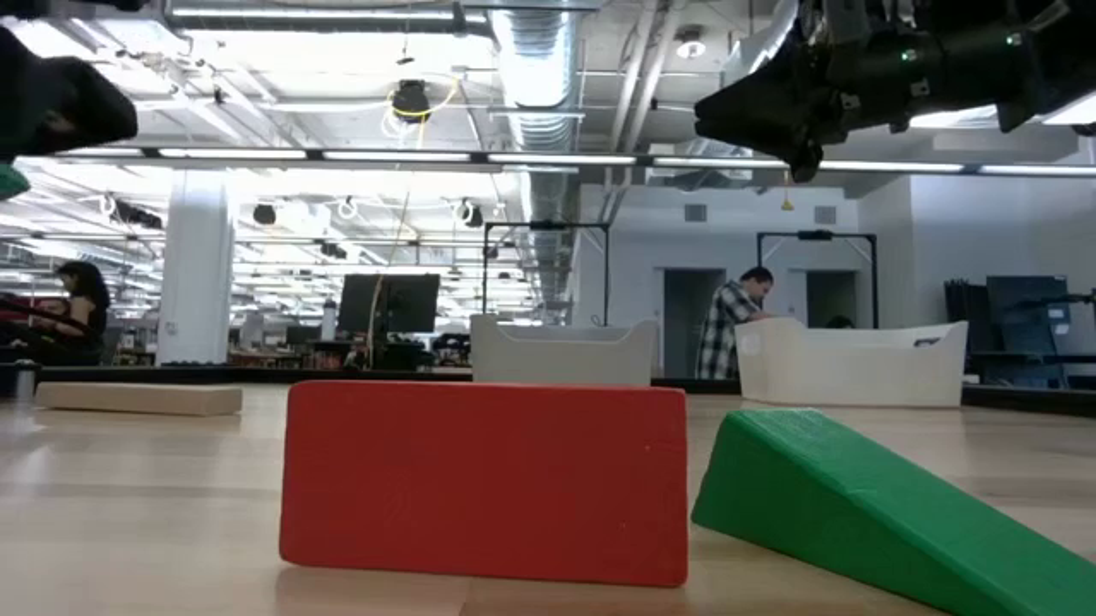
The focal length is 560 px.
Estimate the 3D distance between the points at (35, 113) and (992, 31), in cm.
55.6
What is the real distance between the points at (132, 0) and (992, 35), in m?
0.474
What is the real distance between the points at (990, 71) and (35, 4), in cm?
51.5
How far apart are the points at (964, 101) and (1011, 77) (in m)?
0.026
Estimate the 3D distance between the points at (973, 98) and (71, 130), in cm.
53.8
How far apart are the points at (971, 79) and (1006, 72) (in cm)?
1.9
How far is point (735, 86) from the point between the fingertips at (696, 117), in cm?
3.8
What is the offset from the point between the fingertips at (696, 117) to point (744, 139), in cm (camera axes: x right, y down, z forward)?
3.8, 1.6, 0.3
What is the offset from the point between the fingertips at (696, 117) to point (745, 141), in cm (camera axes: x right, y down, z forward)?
3.9, 1.7, 0.3
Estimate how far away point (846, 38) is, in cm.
31.1
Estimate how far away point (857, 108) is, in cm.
37.1
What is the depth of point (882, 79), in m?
0.368
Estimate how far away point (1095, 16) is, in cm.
34.1
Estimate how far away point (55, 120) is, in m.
0.283
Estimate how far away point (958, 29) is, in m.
0.360
